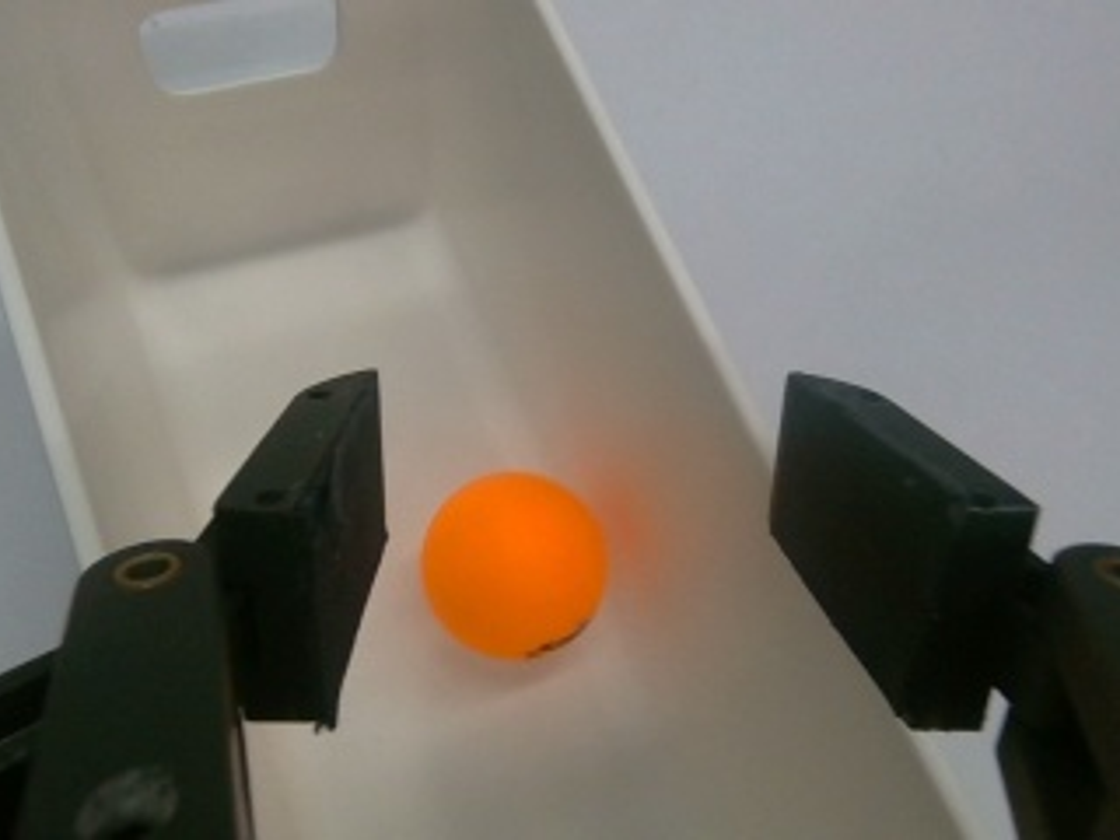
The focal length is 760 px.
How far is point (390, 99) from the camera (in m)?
0.187
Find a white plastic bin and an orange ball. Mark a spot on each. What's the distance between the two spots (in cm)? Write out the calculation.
White plastic bin: at (271, 236), depth ≈ 21.0 cm
Orange ball: at (516, 544), depth ≈ 16.6 cm
Difference in the image plane ≈ 10.3 cm
Depth difference = 21.0 - 16.6 = 4.4 cm
Straight-line distance = √(difference in the image plane² + depth difference²) = √(10.3² + 4.4²) = 11.2 cm
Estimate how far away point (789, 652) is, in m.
0.131
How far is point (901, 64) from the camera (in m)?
0.290
